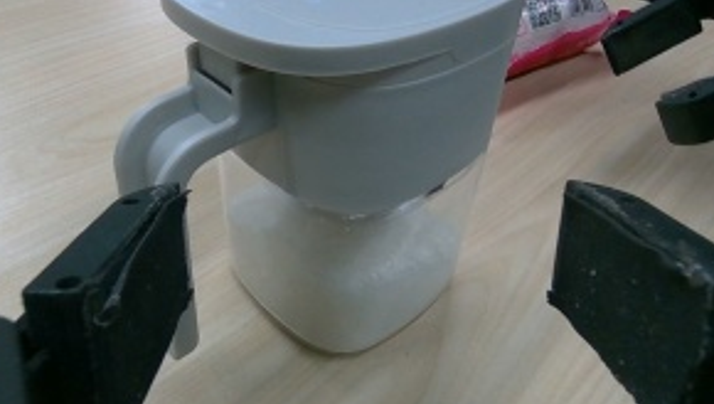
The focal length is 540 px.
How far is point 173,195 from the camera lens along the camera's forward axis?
0.292 feet

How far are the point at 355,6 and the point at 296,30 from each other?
0.018 m

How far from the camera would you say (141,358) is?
0.260ft

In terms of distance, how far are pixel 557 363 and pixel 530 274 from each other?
38 millimetres

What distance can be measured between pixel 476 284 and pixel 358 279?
0.064 m

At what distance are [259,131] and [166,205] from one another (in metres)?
0.041

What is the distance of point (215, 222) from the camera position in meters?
0.224

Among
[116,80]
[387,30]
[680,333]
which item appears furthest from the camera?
[116,80]

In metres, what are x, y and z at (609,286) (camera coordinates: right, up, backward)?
(0.039, -0.013, -0.085)

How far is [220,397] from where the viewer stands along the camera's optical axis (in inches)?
6.59

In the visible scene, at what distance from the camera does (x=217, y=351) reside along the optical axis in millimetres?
180

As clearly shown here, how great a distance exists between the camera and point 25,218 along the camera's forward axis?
0.220 metres

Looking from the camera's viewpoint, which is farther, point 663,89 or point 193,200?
point 663,89

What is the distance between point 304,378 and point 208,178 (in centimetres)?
11.1

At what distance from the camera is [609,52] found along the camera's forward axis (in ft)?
0.844

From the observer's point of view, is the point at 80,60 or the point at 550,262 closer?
the point at 550,262

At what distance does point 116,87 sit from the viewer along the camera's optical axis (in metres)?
0.302

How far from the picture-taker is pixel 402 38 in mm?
105

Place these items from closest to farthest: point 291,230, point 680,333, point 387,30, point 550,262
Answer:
point 680,333 < point 387,30 < point 291,230 < point 550,262

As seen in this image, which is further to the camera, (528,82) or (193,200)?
(528,82)

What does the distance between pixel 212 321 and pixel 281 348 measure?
0.089 feet

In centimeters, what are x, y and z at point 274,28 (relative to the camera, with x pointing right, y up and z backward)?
(-1.7, 3.5, -10.5)

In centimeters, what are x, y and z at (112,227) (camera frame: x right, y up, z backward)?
(-3.6, -0.4, -7.8)
